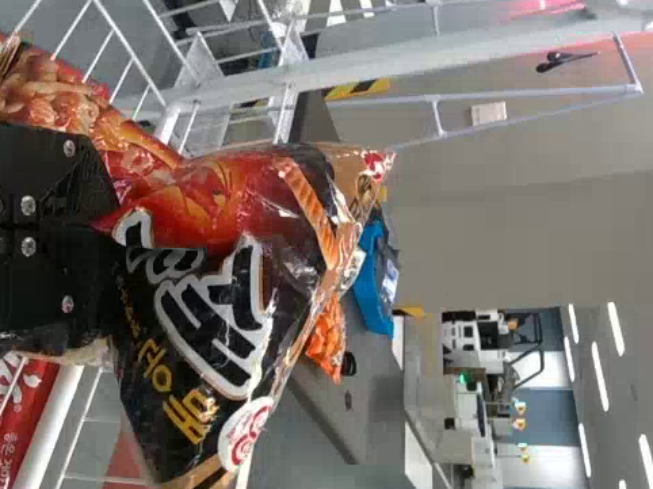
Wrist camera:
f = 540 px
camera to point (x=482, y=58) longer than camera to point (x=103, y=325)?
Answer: Yes
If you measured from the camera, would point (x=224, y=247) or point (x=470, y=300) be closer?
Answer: Point (x=224, y=247)
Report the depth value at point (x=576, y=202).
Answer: Approximately 172.2 cm
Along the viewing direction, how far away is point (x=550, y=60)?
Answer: Approximately 181.2 cm
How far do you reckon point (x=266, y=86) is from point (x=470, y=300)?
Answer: Approximately 199.6 cm
